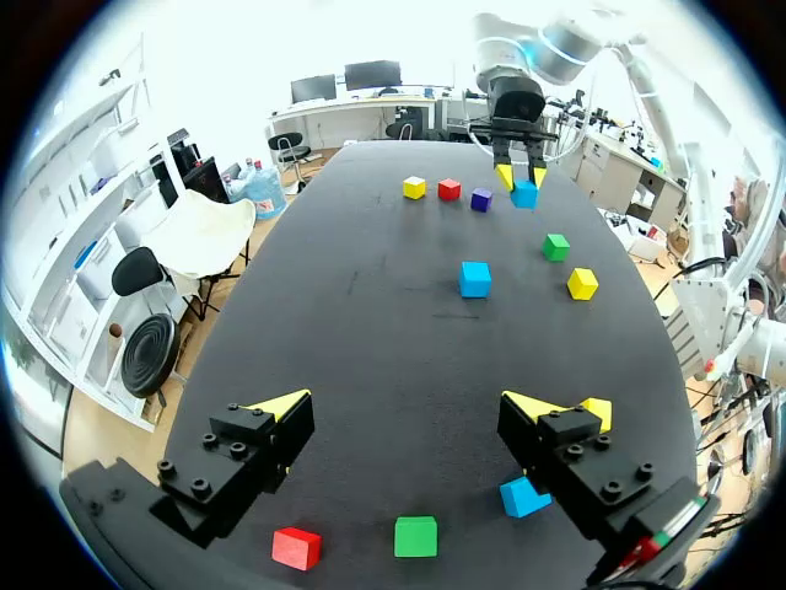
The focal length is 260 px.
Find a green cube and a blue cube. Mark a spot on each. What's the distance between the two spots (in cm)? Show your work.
Green cube: pixel (555, 246), depth: about 32.2 cm
Blue cube: pixel (475, 275), depth: about 28.4 cm
Difference across the image: about 14.6 cm
Depth difference = 32.2 - 28.4 = 3.8 cm
Total distance = sqrt(difference across the image^2 + depth difference^2) = sqrt(14.6^2 + 3.8^2) = 15.1 cm
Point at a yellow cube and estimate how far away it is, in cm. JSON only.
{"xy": [582, 283], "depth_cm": 27.5}
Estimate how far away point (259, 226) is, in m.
1.75
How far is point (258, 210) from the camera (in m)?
1.74
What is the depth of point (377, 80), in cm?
204.1
